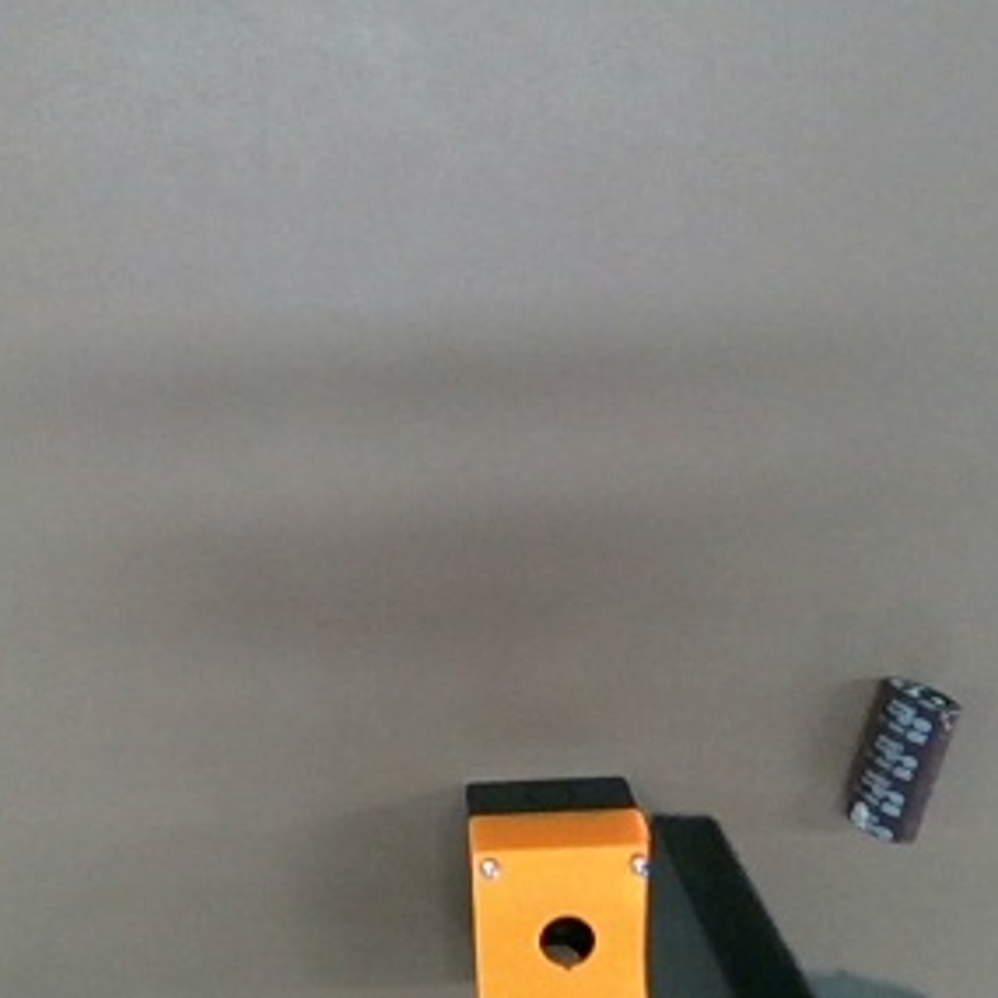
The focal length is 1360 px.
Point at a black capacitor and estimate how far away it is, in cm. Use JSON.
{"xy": [908, 758], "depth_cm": 55.3}
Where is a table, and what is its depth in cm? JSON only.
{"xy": [243, 978], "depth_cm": 60.2}
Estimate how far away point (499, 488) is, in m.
0.569
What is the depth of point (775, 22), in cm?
54.0
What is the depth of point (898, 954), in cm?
59.2
